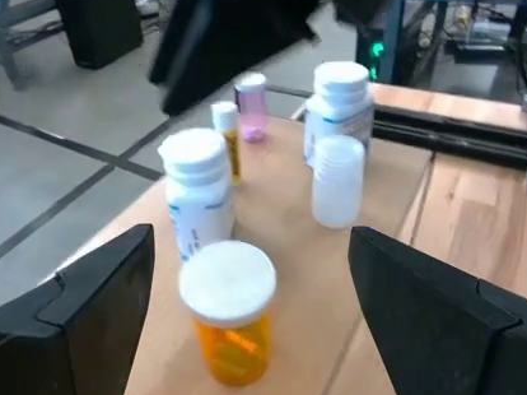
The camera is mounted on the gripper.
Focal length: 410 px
Q1. Panning a tight window horizontally from the small white bottle seen at (340,149) toward the cap seen at (227,279): is that a pan to the left or right?
A1. left

Q2. Moving the center of a region of interest from the small white bottle seen at (340,149) over to the cap seen at (227,279), is the horizontal move to the right or left?
A2. left

